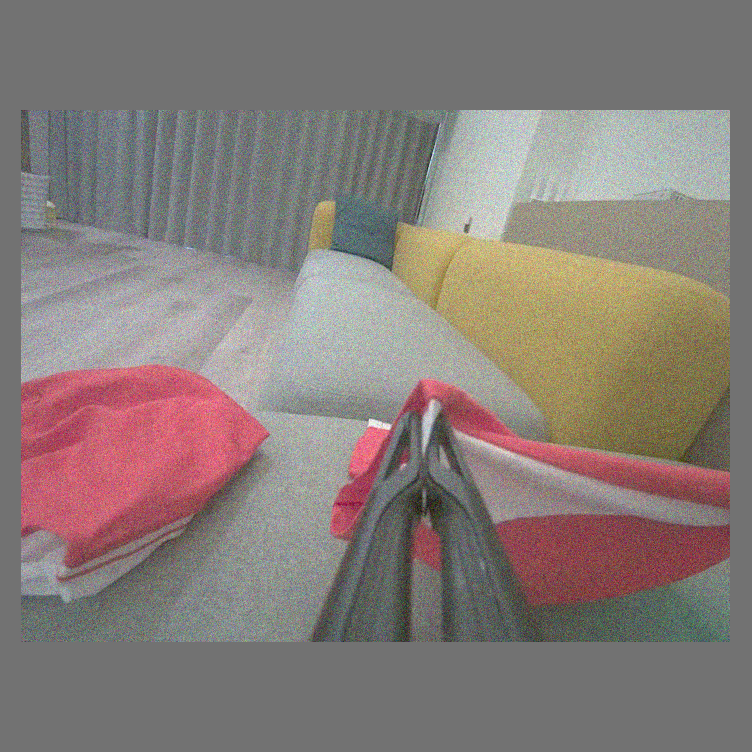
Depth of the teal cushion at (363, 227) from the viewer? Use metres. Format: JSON {"value_m": 2.67}
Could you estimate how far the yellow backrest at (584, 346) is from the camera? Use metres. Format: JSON {"value_m": 0.71}
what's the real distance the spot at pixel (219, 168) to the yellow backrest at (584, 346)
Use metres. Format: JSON {"value_m": 3.54}
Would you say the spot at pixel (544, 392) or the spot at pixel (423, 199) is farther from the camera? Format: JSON {"value": "spot at pixel (423, 199)"}
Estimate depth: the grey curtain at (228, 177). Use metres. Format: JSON {"value_m": 3.30}
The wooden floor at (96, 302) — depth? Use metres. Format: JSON {"value_m": 1.69}
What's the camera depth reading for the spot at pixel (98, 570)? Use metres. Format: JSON {"value_m": 0.19}
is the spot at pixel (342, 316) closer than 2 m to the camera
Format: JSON {"value": true}
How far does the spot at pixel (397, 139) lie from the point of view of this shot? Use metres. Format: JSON {"value_m": 3.35}
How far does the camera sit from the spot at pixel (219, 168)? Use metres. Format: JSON {"value_m": 3.27}
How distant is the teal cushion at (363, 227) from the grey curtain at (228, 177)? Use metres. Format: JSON {"value_m": 1.48}
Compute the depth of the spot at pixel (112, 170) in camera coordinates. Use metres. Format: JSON {"value_m": 3.18}
